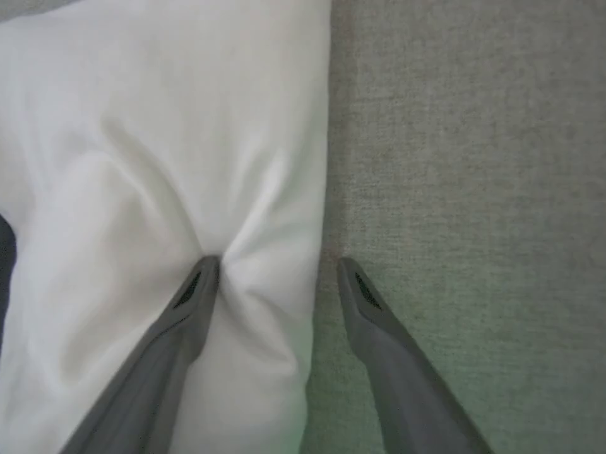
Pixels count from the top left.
Estimate the camera's range to pixel (17, 161). Reply in plain English.
Roughly 0.113 meters.
Find the distance between pixel (553, 35) and the camera. Reply in plain English.
Roughly 0.105 meters from the viewpoint.
Pixel (336, 132) is how far from the camera? Reply in plain English.
The camera is 0.112 meters from pixel (336, 132).
Does pixel (405, 410) fall at a range of less than 0.03 meters from the camera?
Nope.
How far is pixel (351, 285) from where the picture was taken? Reply in plain English.
Estimated at 0.093 meters.
Calculate the distance from pixel (351, 285) to pixel (444, 265). Reply in plain English.
Just about 0.033 meters.
